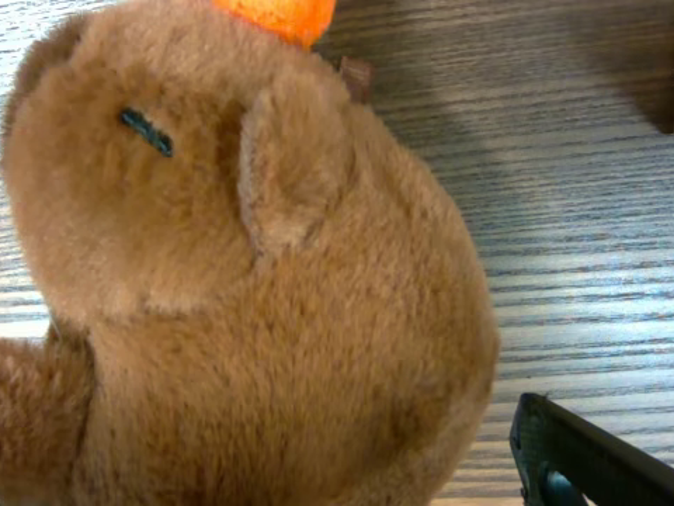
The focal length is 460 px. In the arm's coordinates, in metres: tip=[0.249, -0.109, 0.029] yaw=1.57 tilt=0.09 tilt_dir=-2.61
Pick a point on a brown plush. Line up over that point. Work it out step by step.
Brown plush: at (260, 367)
Going straight down, the gripper lands at: (301, 317)
Error right in the image ≈ -0.003 m
Error up in the image ≈ 0.030 m, ignoring height (the point only appears below the landing spot because of the viewpoint)
Image right, in the arm's axes = (cos(yaw), sin(yaw)) = (cos(1.57), sin(1.57)) = (0.001, 1.000)
Image up, in the arm's axes = (-sin(yaw), cos(yaw)) = (-1.000, 0.001)
Move = error right · image right + error up · image up = -0.003 · (0.001, 1.000) + 0.030 · (-1.000, 0.001) = (-0.030, -0.003) m
Target = tip + move = (0.249, -0.109) + (-0.030, -0.003) = (0.219, -0.112) m
Length of the move = √((-0.030)² + (-0.003)²) = 0.030 m
Lined up before the move (within 0.02 m)? 0.030 ≥ 0.02, so no
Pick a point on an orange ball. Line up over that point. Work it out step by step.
Orange ball: at (304, 27)
Going straight down, the gripper lands at: (301, 317)
Error right in the image ≈ 0.001 m
Error up in the image ≈ 0.073 m
Image right, in the arm's axes = (cos(yaw), sin(yaw)) = (cos(1.57), sin(1.57)) = (0.001, 1.000)
Image up, in the arm's axes = (-sin(yaw), cos(yaw)) = (-1.000, 0.001)
Move = error right · image right + error up · image up = 0.001 · (0.001, 1.000) + 0.073 · (-1.000, 0.001) = (-0.073, 0.001) m
Target = tip + move = (0.249, -0.109) + (-0.073, 0.001) = (0.176, -0.108) m
Length of the move = √((-0.073)² + 0.001²) = 0.073 m
Lined up before the move (within 0.02 m)? 0.073 ≥ 0.02, so no
